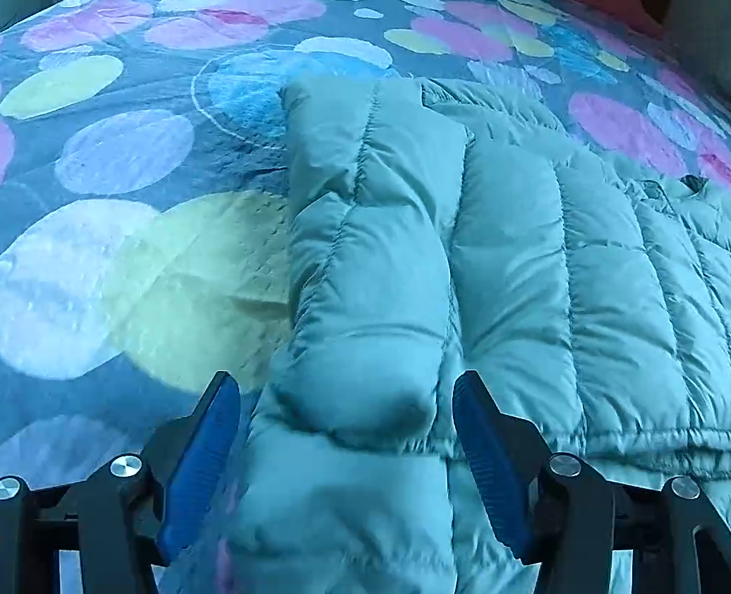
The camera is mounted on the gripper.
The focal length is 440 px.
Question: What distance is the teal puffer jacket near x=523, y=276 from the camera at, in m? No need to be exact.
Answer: 0.16m

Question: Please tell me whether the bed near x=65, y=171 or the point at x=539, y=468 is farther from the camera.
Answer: the bed near x=65, y=171

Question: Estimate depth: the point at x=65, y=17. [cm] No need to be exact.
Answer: 33cm

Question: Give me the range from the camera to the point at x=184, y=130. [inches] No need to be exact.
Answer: 9in

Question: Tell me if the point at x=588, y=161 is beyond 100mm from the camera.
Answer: yes

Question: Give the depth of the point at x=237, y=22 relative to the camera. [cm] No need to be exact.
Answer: 34cm

